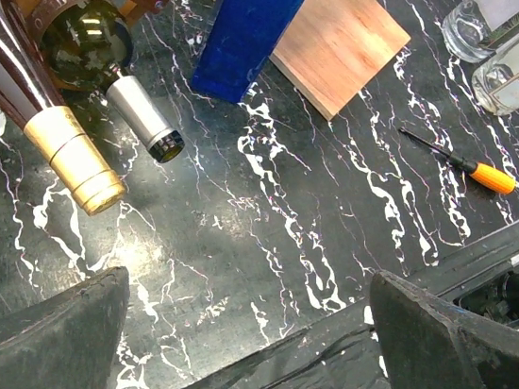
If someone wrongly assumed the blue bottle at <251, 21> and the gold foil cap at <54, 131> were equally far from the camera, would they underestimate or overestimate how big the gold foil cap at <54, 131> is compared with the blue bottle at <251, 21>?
Overestimate
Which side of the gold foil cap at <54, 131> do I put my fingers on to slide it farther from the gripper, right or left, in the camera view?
Right
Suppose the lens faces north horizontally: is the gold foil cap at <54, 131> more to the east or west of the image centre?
West
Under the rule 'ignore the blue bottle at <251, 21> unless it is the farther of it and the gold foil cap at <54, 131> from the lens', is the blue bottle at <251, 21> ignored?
No
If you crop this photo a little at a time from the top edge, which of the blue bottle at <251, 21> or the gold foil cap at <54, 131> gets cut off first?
The blue bottle
